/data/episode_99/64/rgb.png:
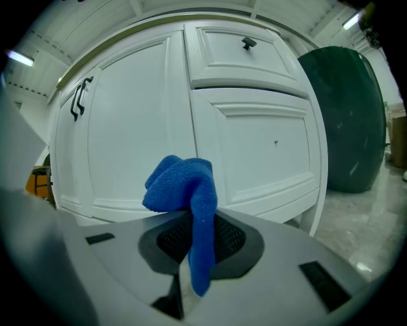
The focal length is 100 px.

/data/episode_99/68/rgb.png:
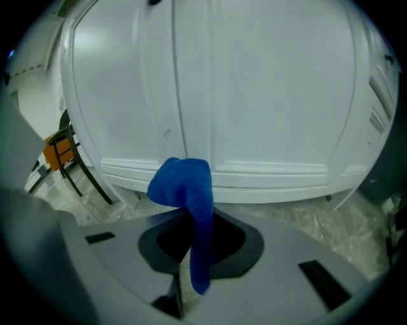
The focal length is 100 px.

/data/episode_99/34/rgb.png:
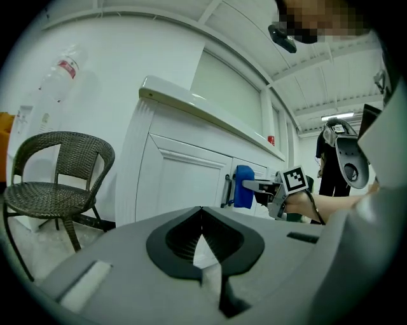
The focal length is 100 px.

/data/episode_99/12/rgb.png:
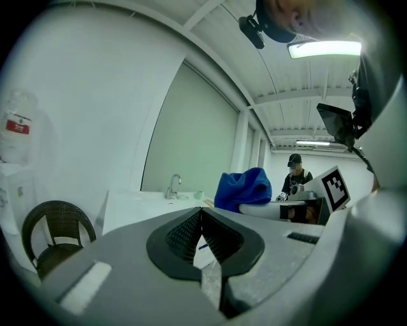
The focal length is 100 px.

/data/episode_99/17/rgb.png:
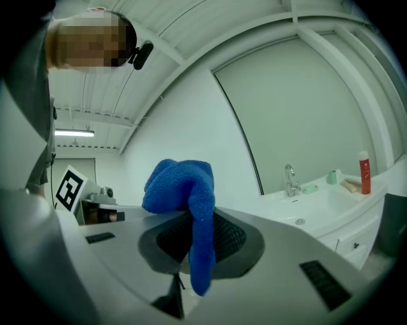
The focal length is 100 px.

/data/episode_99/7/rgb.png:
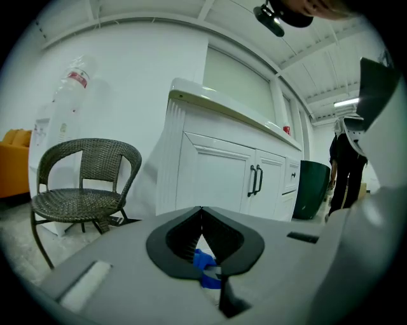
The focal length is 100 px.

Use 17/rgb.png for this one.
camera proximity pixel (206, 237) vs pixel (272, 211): pixel (206, 237)
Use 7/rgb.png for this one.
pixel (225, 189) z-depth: 12.0 in
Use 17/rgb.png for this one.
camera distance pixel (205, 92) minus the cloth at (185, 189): 38.8 in
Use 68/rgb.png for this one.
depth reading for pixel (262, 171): 4.8 in
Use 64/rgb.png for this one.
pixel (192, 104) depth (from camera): 5.4 in
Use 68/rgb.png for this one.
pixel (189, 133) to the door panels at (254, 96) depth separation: 1.4 in
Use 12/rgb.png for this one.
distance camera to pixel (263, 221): 2.6 in
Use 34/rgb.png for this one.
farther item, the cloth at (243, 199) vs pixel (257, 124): pixel (257, 124)
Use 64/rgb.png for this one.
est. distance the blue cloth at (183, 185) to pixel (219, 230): 2.1 in
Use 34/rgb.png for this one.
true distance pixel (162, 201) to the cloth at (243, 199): 10.1 in
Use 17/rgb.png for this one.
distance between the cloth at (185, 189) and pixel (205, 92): 52.2 in
